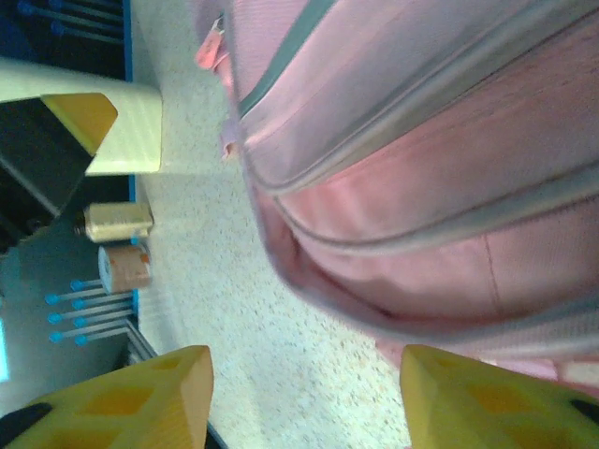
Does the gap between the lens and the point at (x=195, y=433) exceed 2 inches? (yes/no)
yes

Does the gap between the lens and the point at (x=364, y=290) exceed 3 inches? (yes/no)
yes

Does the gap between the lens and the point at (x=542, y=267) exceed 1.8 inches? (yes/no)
yes

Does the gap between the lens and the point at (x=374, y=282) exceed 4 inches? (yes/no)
yes

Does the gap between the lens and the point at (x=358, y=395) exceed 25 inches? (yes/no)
no

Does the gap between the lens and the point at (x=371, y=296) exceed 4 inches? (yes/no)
yes

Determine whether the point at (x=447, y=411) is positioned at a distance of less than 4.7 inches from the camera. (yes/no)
yes

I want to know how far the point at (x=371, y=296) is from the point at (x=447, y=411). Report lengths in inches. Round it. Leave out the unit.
4

